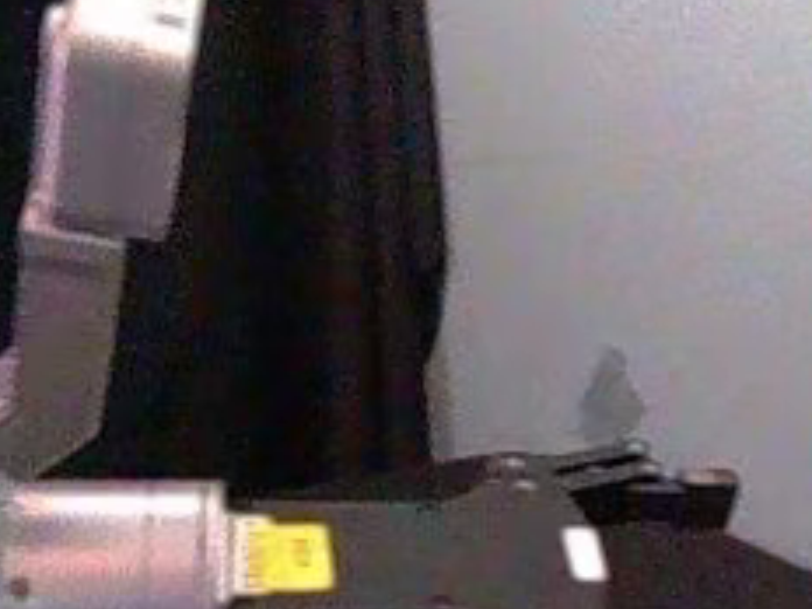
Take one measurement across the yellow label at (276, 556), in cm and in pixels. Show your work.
Actual span ~ 2.2 cm
Edge pixels: (243, 556), (330, 556)
Span in pixels = 330 - 243 = 87 px
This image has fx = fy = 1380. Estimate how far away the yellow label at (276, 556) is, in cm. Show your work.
Depth = focal length * actual span / span in pixels = 1380 * 2.2 / 87 = 34.9 cm
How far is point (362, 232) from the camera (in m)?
0.96
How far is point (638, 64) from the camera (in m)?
0.76
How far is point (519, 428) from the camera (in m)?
0.95
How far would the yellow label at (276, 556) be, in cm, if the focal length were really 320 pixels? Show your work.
Depth = focal length * actual span / span in pixels = 320 * 2.2 / 87 = 8.1 cm
